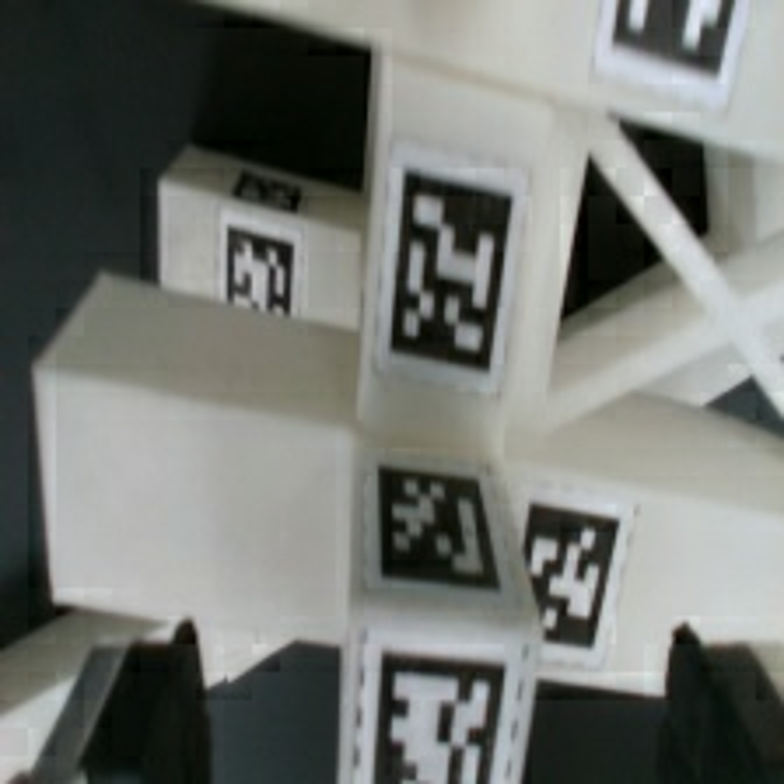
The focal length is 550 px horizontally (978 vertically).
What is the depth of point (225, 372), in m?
0.110
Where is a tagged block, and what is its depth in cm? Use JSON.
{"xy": [446, 631], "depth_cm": 8.2}
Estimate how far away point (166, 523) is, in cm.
10.9
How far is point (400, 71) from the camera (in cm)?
9.4
